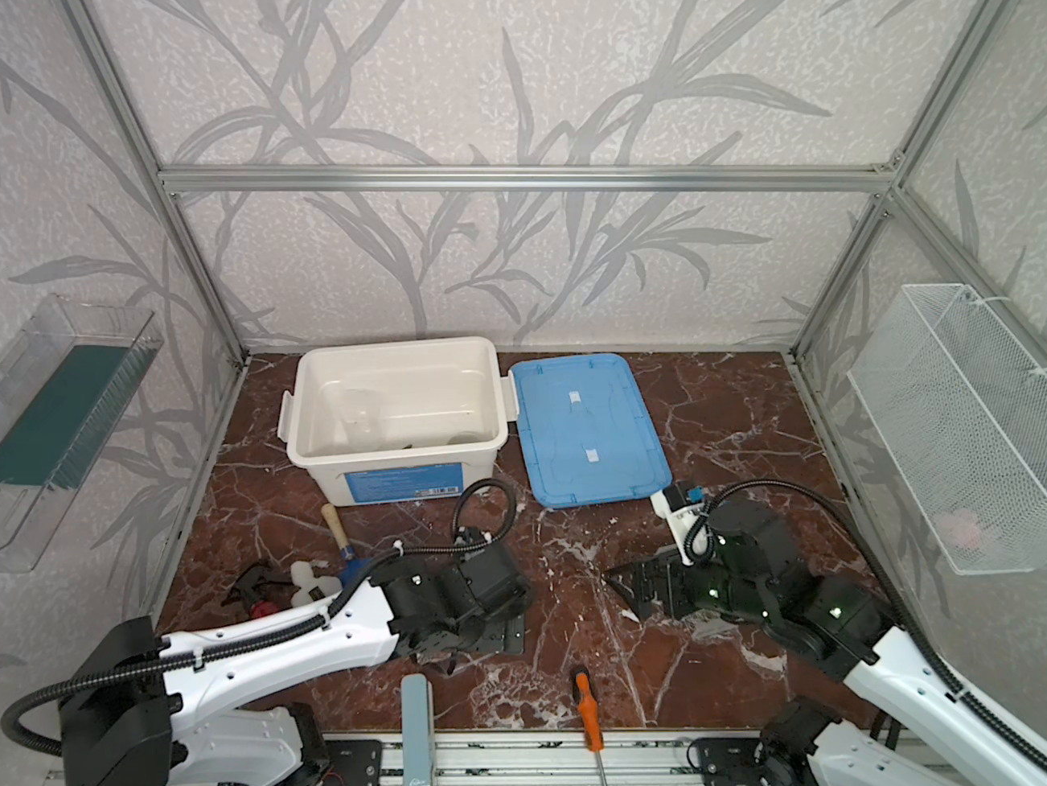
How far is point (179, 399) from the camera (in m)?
1.075
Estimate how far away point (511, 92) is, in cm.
88.8
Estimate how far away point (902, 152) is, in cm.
93.3
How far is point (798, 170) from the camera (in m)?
0.975
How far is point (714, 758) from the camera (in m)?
0.759
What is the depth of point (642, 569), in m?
0.660
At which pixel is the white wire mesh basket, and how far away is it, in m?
(1018, 483), 0.624 m
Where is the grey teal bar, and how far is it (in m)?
(418, 692), 0.761 m
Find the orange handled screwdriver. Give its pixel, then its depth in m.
(585, 687), 0.793 m
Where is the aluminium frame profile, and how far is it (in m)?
(179, 179), 0.957 m
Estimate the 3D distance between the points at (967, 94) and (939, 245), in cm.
21.4
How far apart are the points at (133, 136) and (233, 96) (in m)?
0.163
